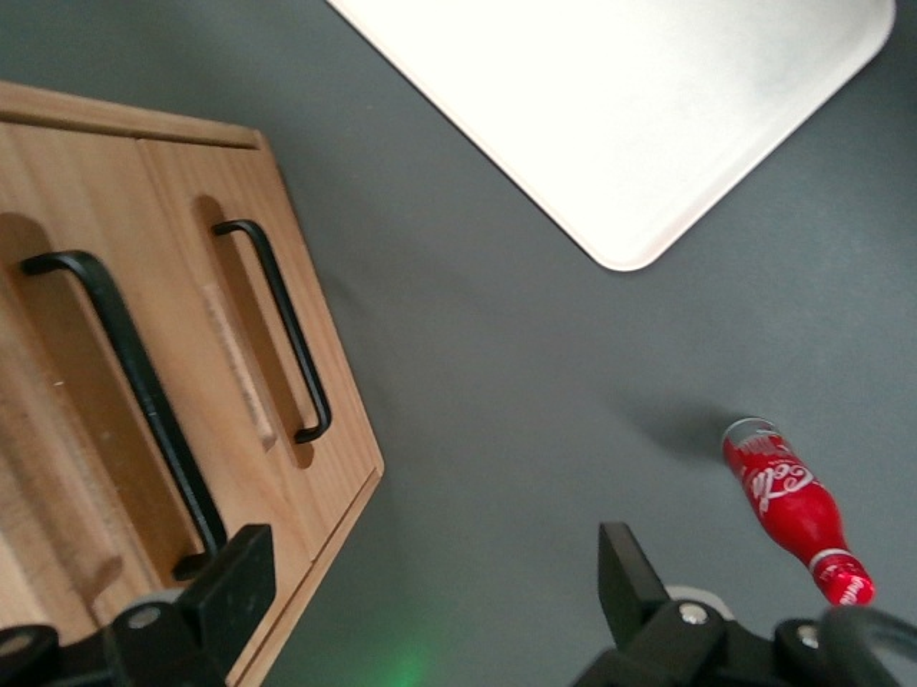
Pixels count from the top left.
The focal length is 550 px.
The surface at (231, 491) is 22 cm above the tabletop.
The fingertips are 36 cm off the tabletop.
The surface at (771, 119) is 0 cm above the tabletop.
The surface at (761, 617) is 0 cm above the tabletop.
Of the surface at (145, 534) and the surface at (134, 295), the surface at (145, 534) is higher.
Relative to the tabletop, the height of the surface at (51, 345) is 29 cm.
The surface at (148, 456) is 27 cm above the tabletop.
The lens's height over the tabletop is 48 cm.
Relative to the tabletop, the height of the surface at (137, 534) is 29 cm.
